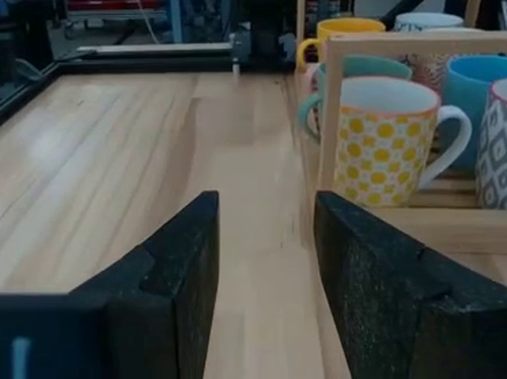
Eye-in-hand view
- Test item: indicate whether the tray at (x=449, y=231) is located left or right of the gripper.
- Right
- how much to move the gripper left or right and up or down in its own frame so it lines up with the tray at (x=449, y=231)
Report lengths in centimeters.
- 15.2 cm to the right, then 12.5 cm down
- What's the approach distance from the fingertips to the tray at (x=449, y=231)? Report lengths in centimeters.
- Roughly 19.3 cm
